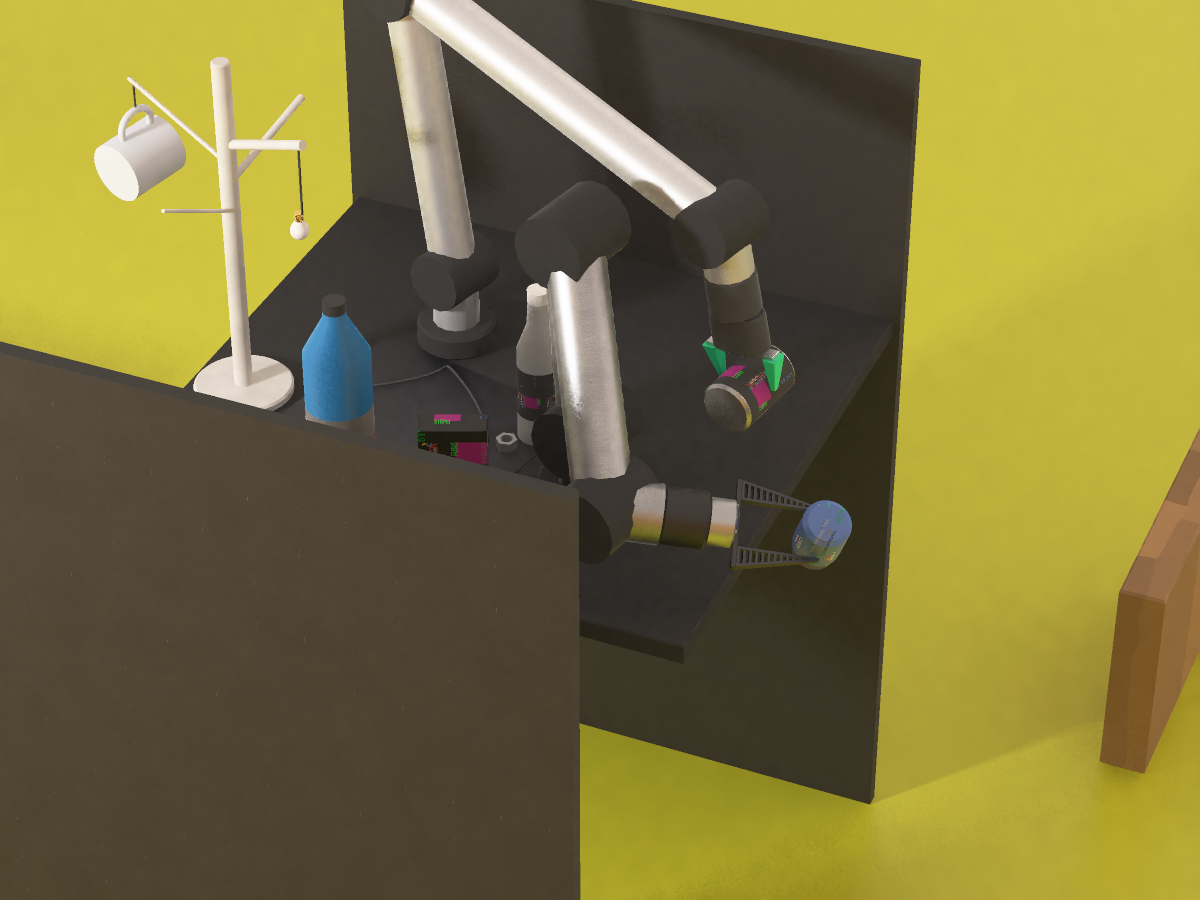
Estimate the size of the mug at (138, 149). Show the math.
True span ~ 11.7 cm
Opposite edges: (100, 175), (172, 127)
Span in the image = sqrt((172 - 100)**2 + (175 - 127)**2) = 87 px
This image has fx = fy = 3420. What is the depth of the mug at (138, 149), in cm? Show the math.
Distance = focal length * true span / span in the image = 3420 * 11.7 / 87 = 459.9 cm
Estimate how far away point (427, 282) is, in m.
4.691
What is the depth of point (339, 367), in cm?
430.7
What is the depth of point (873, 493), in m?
5.007
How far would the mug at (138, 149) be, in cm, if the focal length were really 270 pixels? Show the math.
Distance = focal length * true span / span in the image = 270 * 11.7 / 87 = 36.3 cm
